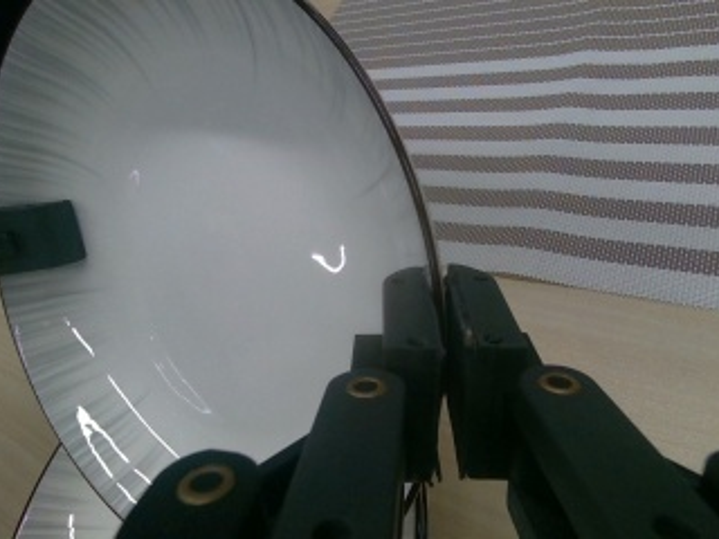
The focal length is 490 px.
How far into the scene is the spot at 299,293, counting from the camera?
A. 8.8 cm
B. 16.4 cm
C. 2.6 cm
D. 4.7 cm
B. 16.4 cm
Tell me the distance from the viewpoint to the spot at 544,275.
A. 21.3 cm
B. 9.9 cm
A. 21.3 cm
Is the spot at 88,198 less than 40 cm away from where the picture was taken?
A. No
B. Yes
B. Yes
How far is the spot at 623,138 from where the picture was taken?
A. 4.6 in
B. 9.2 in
B. 9.2 in
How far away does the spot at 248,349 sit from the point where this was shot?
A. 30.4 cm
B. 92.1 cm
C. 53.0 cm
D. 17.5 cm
D. 17.5 cm
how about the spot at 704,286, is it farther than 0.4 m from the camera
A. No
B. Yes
A. No
